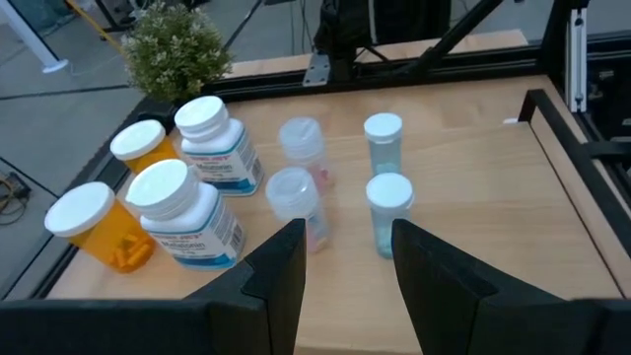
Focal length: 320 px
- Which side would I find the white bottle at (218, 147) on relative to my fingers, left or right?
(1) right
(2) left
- 2
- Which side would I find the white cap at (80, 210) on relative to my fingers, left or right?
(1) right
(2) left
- 2
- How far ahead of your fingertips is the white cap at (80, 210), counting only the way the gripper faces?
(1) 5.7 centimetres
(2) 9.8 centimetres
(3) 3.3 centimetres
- 2
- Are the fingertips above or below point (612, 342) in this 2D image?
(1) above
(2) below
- 1
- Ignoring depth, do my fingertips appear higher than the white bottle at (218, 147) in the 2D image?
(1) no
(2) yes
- 1
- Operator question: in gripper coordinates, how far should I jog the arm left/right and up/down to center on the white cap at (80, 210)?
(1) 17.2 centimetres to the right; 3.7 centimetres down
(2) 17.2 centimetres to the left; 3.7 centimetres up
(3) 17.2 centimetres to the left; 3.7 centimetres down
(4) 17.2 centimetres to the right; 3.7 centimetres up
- 3
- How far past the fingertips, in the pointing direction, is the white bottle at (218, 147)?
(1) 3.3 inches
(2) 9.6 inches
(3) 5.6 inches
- 3
